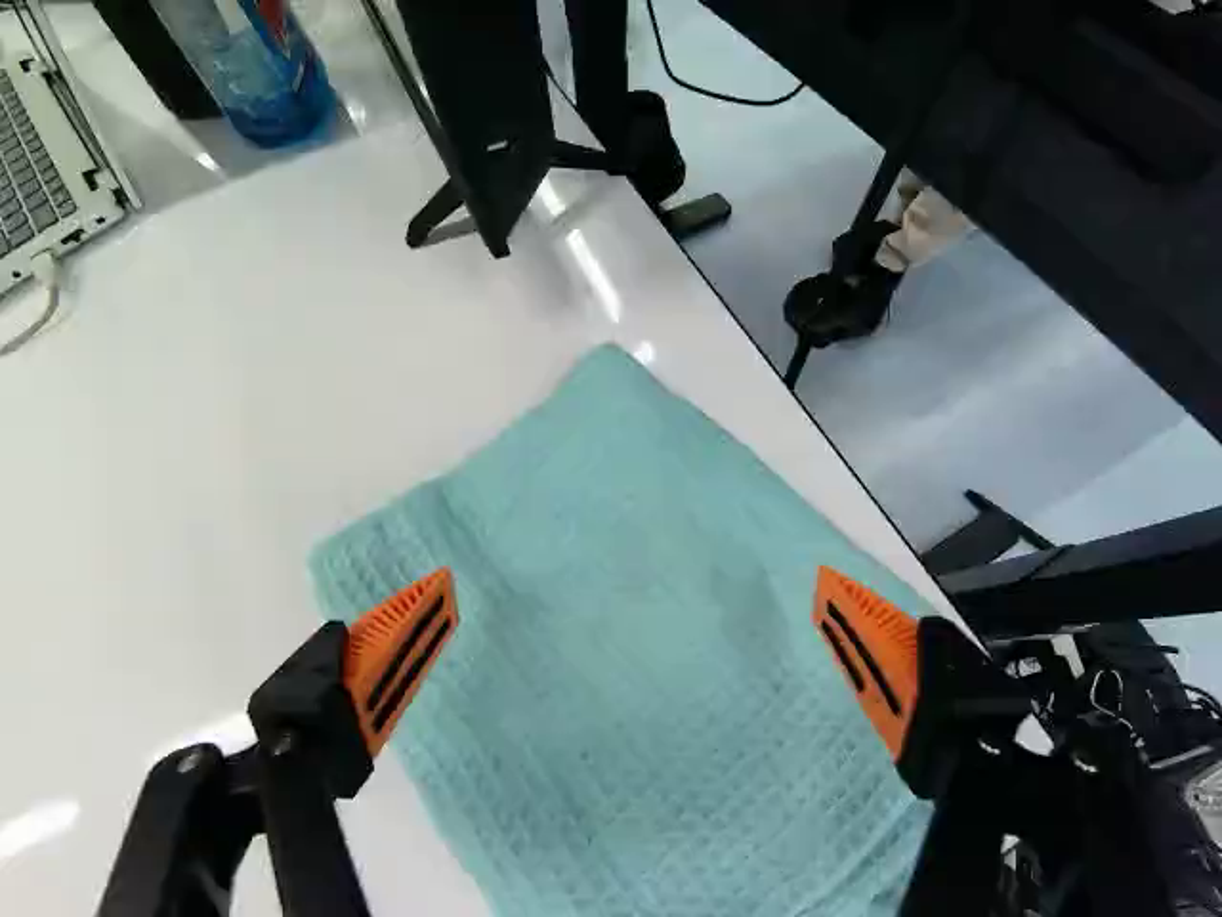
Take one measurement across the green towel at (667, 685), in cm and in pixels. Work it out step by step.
Real size: about 21.3 cm
Edge pixels: (448, 841), (860, 549)
Size in pixels = sqrt((860 - 448)^2 + (841 - 549)^2) = 505 px
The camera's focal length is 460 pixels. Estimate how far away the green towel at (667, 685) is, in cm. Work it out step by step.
Depth = focal length * real size / size in pixels = 460 * 21.3 / 505 = 19.4 cm
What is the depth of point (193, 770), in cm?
9.7
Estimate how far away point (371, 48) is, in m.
0.378
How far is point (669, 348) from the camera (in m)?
0.263
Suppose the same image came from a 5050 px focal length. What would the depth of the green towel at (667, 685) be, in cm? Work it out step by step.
Depth = focal length * real size / size in pixels = 5050 * 21.3 / 505 = 213.0 cm
